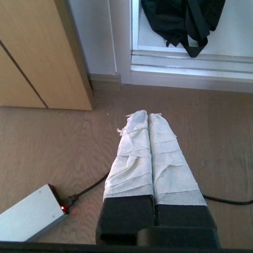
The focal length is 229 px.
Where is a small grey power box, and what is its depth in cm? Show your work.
Position in the image: (21, 219)
Edge pixels: (13, 206), (34, 238)
Apparent size = sqrt((34 - 13)^2 + (238 - 206)^2) = 38 px
Real size ≈ 10.6 cm
Distance from the camera = focal length * real size / apparent size = 229 * 10.6 / 38 = 63.9 cm
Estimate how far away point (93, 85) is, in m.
0.807
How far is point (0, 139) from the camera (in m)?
0.760
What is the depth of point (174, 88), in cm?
81.8
